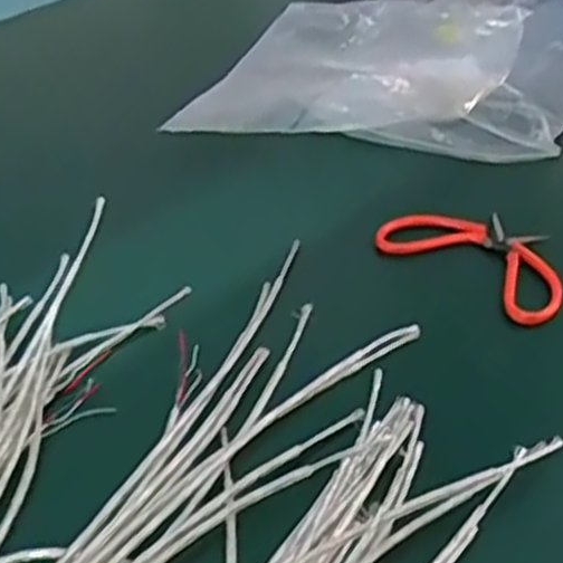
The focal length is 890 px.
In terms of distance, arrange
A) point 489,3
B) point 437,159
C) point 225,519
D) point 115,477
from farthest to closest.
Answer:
1. point 489,3
2. point 437,159
3. point 115,477
4. point 225,519

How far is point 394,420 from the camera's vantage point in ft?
1.57

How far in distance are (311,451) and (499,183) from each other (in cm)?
32.5

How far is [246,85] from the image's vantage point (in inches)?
29.60

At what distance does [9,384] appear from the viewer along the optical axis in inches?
19.87

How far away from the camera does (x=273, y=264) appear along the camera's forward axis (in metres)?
0.61

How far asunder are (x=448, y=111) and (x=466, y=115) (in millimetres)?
19

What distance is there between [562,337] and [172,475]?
0.821ft

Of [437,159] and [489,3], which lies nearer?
[437,159]

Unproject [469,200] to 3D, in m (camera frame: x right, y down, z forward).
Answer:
(0.151, -0.065, 0.715)

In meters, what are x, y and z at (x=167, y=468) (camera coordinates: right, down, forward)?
(-0.059, 0.096, 0.457)

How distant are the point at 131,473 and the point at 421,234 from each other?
26.8 cm

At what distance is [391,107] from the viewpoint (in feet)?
2.33

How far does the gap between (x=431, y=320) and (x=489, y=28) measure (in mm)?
373

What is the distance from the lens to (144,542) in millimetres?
425

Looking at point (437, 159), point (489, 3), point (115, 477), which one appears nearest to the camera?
point (115, 477)

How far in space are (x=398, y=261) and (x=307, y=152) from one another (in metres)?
0.14

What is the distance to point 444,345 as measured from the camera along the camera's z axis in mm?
546

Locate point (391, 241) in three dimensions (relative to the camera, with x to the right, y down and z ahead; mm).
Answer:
(76, -27, 616)

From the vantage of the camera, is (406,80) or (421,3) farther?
(421,3)

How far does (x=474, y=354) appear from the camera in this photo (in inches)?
21.12

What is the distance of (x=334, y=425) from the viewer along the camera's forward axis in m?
0.49

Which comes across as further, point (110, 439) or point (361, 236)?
point (361, 236)
